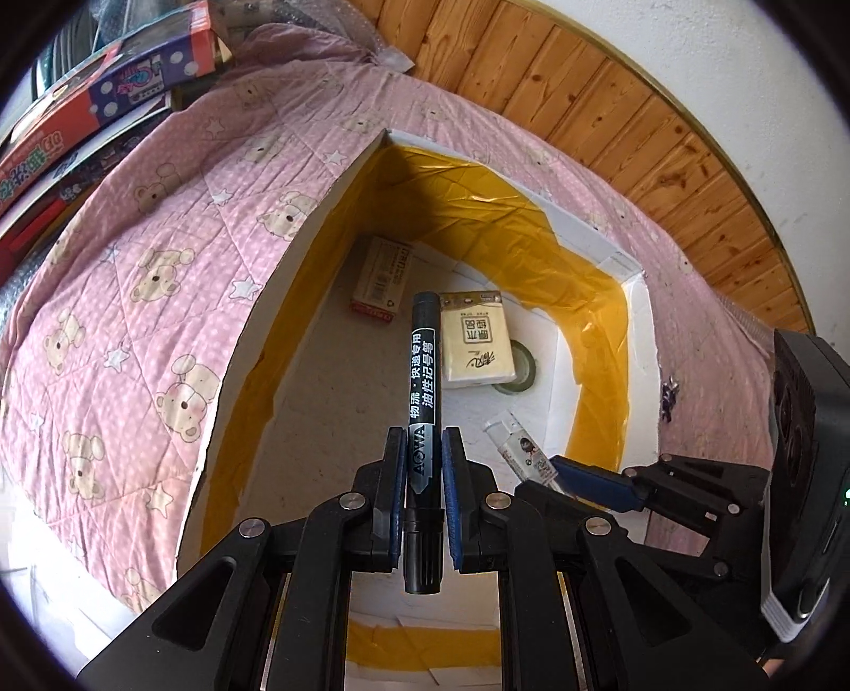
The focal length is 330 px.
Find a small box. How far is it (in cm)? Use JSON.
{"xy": [385, 272], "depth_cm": 26.0}
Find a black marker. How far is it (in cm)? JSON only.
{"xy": [423, 507], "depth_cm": 10.8}
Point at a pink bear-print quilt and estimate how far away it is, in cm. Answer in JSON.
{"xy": [181, 260], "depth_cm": 22.5}
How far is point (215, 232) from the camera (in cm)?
24.3
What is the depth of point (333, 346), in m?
0.243
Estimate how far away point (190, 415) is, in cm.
19.5
